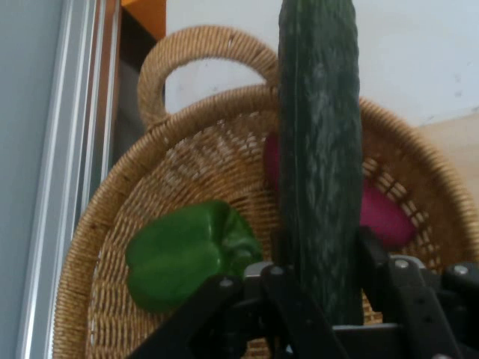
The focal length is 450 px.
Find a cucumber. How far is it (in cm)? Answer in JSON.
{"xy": [318, 149], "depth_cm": 16.5}
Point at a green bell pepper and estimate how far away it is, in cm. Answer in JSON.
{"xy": [187, 254], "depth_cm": 27.5}
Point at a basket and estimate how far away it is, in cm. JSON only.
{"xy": [187, 157], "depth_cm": 33.9}
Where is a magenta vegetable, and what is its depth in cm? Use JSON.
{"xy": [385, 213], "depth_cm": 27.2}
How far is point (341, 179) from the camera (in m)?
0.166
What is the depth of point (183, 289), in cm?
26.9
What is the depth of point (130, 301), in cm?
33.1
